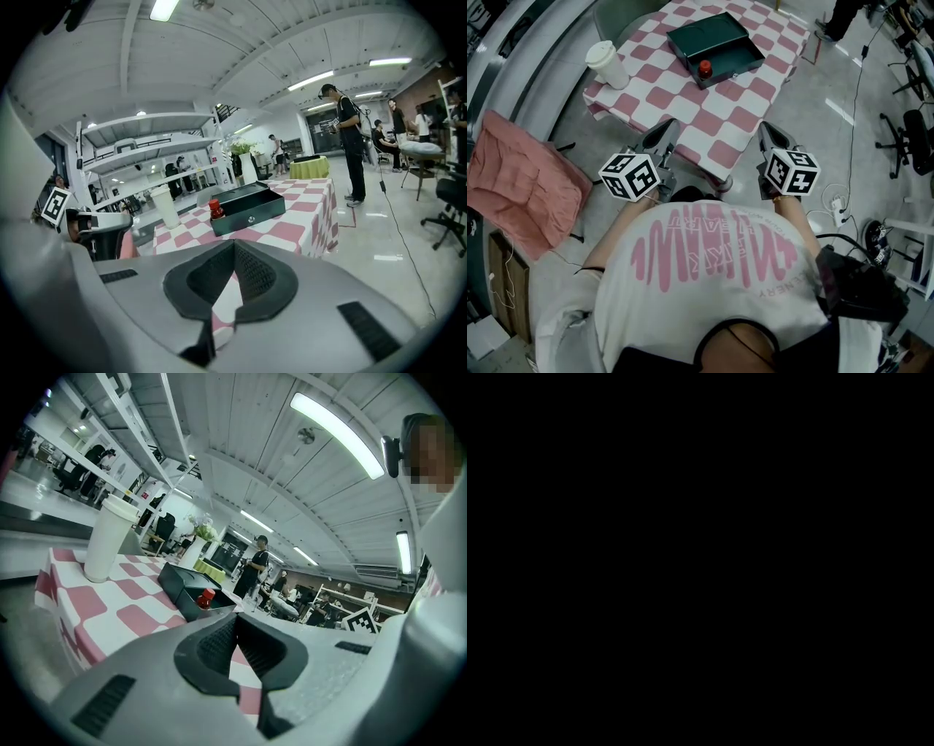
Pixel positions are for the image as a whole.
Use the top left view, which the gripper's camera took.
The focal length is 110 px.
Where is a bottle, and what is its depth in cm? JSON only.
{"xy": [215, 211], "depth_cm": 32.7}
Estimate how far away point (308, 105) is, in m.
3.69
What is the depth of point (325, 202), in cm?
34.8
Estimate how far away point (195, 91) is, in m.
1.99
